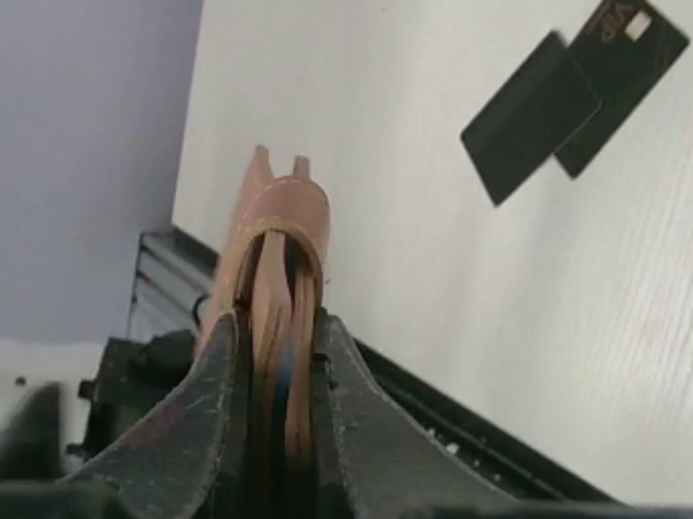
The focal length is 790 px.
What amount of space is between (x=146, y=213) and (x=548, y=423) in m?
0.57

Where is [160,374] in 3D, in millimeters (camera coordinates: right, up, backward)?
(-122, -75, -517)

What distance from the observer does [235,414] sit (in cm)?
9.6

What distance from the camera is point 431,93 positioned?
0.48 m

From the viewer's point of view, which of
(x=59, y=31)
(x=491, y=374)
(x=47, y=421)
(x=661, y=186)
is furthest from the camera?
(x=59, y=31)

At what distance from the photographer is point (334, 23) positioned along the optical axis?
57.2 centimetres

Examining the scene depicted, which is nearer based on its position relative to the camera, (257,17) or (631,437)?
(631,437)

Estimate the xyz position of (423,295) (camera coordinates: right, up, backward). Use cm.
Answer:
(4.6, -2.2, -48.8)

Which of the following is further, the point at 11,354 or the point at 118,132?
the point at 118,132

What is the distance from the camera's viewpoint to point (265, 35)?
25.69 inches

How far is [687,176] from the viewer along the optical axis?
1.141ft

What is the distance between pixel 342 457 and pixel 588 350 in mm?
328

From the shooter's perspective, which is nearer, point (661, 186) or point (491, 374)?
point (661, 186)

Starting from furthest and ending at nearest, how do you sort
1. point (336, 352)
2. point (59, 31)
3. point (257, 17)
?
point (59, 31)
point (257, 17)
point (336, 352)

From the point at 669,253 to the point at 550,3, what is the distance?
14.7 centimetres

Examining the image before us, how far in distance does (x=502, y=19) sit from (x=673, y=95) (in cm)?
12.0

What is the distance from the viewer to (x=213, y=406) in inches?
3.82

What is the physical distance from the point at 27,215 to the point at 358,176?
0.41 meters

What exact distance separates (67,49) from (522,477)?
1.964ft

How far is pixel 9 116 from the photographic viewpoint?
2.470ft

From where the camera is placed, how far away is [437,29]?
1.574 ft

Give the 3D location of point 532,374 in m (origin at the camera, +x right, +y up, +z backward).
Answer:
(0.096, -0.059, -0.418)

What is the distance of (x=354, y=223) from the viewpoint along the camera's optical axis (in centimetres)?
54.6
